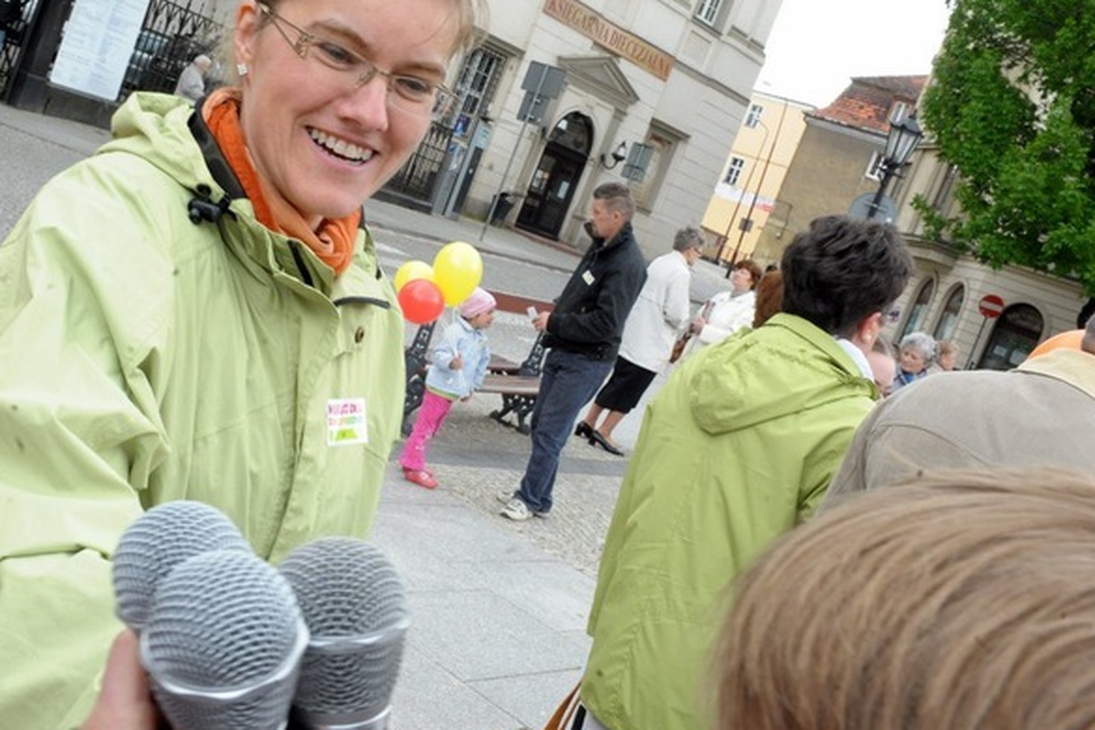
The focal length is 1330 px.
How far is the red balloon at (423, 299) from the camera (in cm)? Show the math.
Edges: (398, 302), (444, 302)
Actual size ≈ 26.7 cm
Apparent size = 444 − 398 = 46 px
Depth = focal length × actual size ÷ apparent size = 1330 × 26.7 ÷ 46 = 772.0 cm
